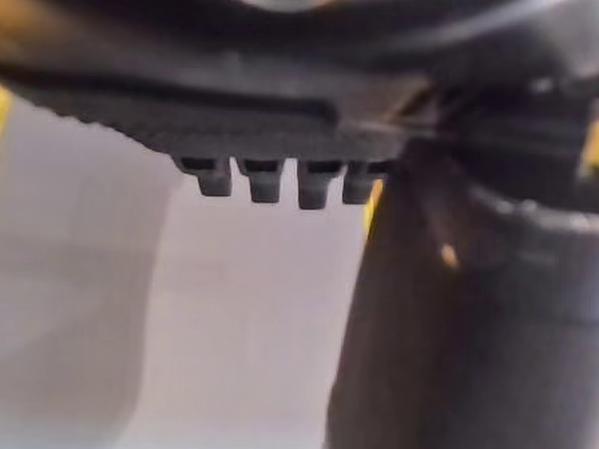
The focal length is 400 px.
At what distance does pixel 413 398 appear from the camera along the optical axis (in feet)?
0.173

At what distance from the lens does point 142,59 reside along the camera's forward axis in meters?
0.047

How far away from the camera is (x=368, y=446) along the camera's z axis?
2.45 inches

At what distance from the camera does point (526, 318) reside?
0.146 feet

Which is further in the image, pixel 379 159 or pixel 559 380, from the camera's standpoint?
pixel 379 159

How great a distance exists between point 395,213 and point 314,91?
0.066 feet

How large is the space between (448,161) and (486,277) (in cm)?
1.5

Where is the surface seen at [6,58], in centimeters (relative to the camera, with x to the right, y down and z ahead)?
(-3.5, -2.0, 4.9)

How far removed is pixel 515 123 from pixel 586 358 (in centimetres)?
2.8

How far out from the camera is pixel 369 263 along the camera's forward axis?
63mm

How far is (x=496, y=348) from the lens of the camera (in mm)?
45

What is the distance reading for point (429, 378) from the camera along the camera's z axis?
50mm

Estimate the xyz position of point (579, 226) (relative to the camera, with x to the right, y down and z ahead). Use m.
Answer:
(0.030, 0.000, 0.043)

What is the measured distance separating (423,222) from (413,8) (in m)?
0.024

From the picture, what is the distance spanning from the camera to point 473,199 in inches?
1.81

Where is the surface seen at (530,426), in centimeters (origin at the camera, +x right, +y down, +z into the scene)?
(2.7, 2.4, 4.6)

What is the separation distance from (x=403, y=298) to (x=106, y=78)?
0.155ft

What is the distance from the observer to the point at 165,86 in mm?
50
